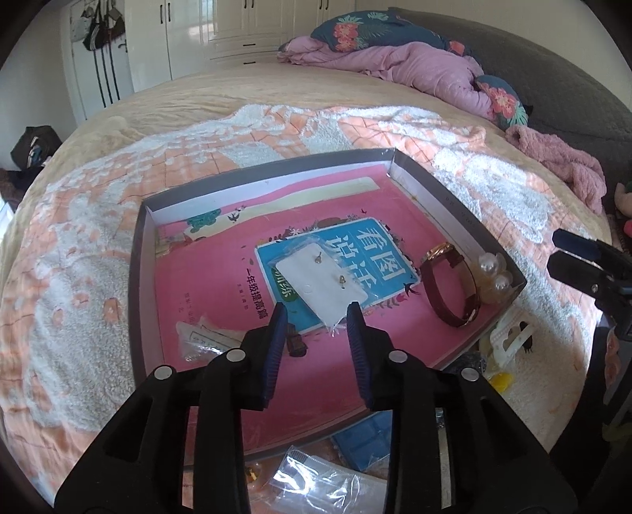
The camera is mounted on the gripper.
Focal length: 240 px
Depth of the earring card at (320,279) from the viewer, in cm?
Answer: Maybe 17.8 cm.
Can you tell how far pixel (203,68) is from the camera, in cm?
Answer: It's 166.5 cm away.
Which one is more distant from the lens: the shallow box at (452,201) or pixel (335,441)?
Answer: That would be the shallow box at (452,201).
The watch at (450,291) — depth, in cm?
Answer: I'd estimate 18.9 cm.
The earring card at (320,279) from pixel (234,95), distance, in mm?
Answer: Best guess: 680 mm.
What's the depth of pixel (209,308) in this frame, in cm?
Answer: About 16.7 cm.
